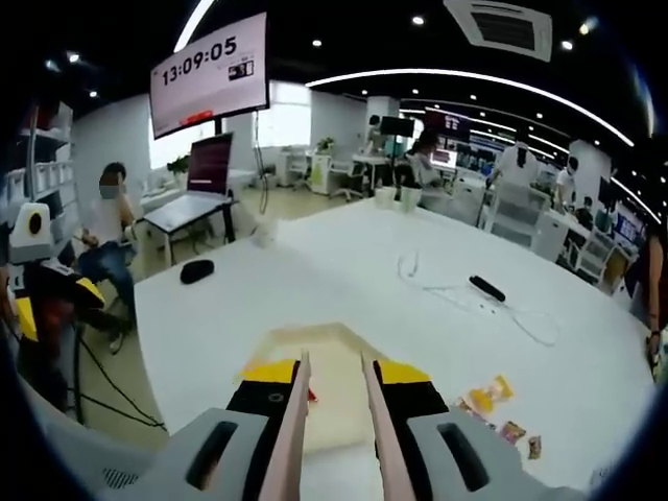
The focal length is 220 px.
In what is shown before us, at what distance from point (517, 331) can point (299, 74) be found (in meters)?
5.549

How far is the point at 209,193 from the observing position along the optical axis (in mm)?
729

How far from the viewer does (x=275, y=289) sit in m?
0.451

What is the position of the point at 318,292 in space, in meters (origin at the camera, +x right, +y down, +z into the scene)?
(-0.039, 0.069, 0.450)

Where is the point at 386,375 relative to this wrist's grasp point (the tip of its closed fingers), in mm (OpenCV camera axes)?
(10, -5, -42)

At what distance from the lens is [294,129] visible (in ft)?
14.139

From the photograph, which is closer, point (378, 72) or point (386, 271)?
point (386, 271)

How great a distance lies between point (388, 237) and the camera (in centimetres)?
69.8

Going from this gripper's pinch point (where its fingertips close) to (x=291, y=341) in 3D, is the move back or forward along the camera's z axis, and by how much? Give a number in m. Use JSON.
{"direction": "forward", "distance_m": 0.206}

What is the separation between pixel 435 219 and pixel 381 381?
93.4cm

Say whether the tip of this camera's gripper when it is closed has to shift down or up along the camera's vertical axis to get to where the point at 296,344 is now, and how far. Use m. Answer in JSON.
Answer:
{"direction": "down", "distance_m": 0.080}

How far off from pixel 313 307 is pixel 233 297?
0.558 ft

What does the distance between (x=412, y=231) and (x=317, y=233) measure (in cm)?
33.6

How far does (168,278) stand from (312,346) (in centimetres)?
42.6

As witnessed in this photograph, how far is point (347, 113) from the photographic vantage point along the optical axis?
193.79 inches

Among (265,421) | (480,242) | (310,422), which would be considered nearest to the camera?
(265,421)

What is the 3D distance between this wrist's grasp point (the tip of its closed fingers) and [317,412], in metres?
0.182

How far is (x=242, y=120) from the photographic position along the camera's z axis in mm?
3424

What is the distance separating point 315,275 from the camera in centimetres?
50.2

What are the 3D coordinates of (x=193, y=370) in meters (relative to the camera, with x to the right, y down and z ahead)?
(-0.226, 0.174, 0.260)

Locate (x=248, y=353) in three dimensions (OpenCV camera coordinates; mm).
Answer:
(-141, 150, 309)

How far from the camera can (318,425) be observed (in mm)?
218

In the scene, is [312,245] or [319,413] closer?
[319,413]

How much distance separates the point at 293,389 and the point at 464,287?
1.733 feet

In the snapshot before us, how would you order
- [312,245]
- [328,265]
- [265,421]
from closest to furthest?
[265,421], [328,265], [312,245]

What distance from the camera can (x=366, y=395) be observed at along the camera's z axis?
0.259 m

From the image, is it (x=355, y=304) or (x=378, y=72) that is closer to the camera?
(x=355, y=304)
